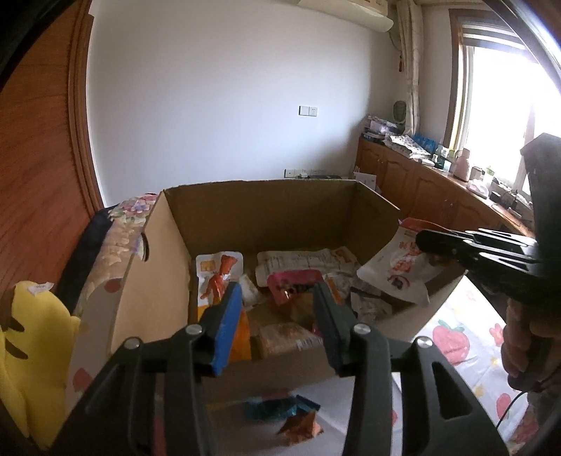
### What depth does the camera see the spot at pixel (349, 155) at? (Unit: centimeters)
200.8 centimeters

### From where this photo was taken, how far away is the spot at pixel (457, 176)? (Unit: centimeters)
115.0 centimeters

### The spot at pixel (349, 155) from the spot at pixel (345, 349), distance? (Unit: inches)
87.3 inches

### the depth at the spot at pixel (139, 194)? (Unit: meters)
1.662 meters

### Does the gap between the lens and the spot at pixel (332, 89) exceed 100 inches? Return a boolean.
false

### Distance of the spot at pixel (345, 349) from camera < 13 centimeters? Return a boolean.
true

